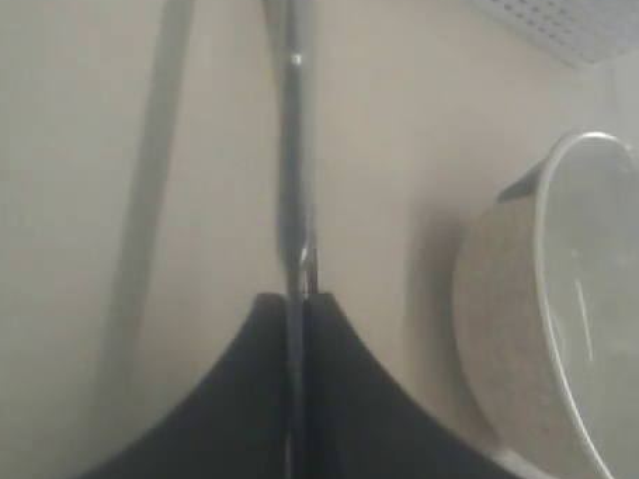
Who's closer to the camera, the spot at column 577, row 399 or the spot at column 334, row 267?
spot at column 334, row 267
Who's closer to the camera, the spot at column 398, row 288 or the spot at column 341, row 471?
spot at column 341, row 471
Who's closer to the camera, the spot at column 583, row 181 or the spot at column 204, row 41?
spot at column 204, row 41
